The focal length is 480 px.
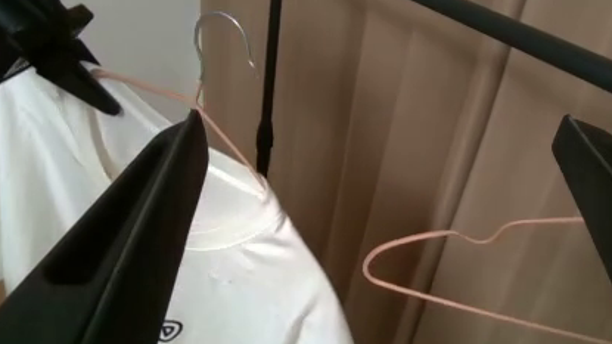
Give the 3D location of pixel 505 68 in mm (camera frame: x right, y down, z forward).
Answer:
(307, -158, 704)

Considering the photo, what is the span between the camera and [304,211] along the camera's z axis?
4.833ft

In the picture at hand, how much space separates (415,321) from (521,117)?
581mm

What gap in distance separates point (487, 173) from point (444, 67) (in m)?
0.203

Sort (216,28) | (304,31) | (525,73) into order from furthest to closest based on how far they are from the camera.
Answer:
(216,28)
(304,31)
(525,73)

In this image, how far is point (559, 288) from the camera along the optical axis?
0.731 meters

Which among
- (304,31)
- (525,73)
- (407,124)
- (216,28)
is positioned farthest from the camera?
(216,28)

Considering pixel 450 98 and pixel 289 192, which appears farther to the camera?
pixel 289 192

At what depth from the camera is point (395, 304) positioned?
3.890 ft

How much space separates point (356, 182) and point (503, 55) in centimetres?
55.6

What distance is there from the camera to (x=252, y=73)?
1539 millimetres

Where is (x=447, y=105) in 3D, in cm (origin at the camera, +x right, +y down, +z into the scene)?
(26.0, -12.1, 84.9)

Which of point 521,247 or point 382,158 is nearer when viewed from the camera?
point 521,247

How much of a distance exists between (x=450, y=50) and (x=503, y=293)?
0.442 metres

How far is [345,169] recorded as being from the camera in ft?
3.976

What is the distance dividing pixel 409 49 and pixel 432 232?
361 millimetres

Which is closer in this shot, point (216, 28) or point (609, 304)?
point (609, 304)

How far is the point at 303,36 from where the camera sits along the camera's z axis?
4.042ft

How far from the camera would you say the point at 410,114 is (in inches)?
36.63

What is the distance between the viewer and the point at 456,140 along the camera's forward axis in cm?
84.1

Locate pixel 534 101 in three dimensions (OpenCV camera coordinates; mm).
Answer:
(346, -106, 689)

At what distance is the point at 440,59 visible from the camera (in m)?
0.829

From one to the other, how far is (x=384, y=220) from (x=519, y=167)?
0.415 metres
